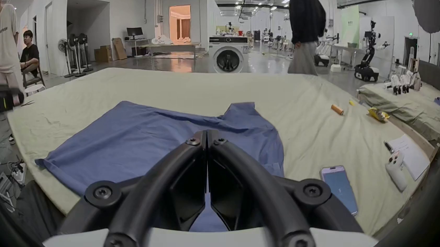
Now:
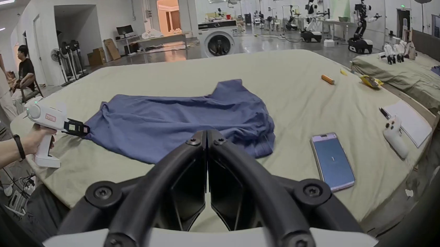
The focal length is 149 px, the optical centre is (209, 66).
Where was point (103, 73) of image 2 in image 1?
[109, 74]
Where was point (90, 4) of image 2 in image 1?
[103, 1]
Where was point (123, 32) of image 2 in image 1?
[133, 33]
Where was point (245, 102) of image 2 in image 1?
[258, 128]
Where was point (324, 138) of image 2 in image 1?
[333, 170]
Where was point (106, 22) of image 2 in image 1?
[117, 20]
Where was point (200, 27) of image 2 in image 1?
[211, 39]
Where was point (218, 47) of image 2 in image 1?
[227, 62]
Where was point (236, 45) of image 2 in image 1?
[245, 63]
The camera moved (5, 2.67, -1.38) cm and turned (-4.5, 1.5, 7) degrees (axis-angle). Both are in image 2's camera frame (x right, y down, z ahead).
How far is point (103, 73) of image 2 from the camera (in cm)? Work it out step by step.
Same point in image 1: (109, 74)
Lens distortion: too large to triangulate
Estimated depth ~ 111.1 cm
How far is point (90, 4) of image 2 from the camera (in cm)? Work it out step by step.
Same point in image 1: (103, 1)
Lens distortion: too large to triangulate
Estimated depth ~ 407.9 cm
